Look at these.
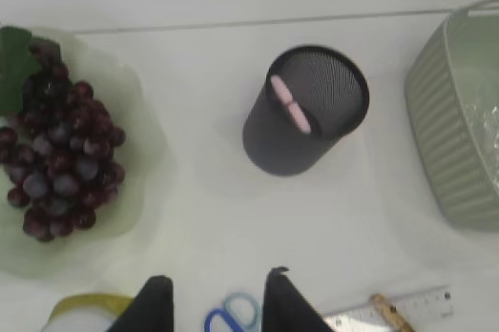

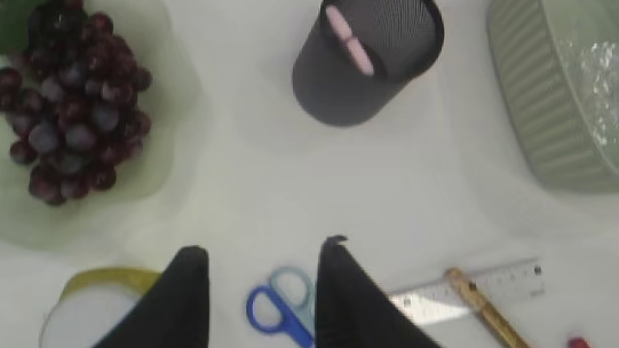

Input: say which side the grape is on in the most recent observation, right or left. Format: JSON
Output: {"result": "left"}
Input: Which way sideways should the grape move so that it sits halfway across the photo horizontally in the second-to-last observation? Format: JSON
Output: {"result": "right"}
